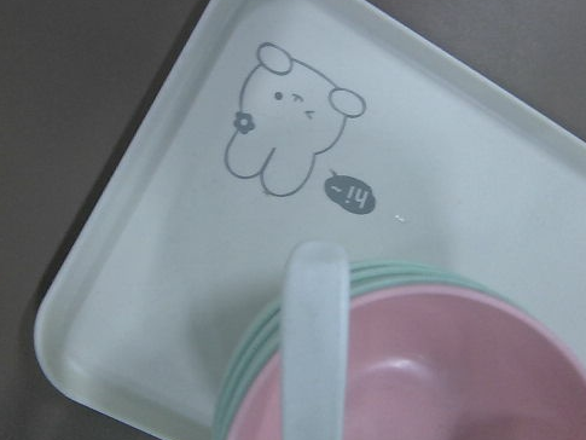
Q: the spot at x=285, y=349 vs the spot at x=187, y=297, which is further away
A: the spot at x=187, y=297
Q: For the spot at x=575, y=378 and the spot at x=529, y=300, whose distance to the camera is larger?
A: the spot at x=529, y=300
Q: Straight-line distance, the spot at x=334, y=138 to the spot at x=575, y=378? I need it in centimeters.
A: 14.2 centimetres
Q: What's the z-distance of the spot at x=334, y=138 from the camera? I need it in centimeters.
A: 27.0 centimetres
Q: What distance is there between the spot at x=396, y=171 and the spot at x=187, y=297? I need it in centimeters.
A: 11.8 centimetres
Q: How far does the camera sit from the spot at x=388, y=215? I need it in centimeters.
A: 28.1 centimetres
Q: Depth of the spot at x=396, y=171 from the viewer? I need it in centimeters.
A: 27.9 centimetres
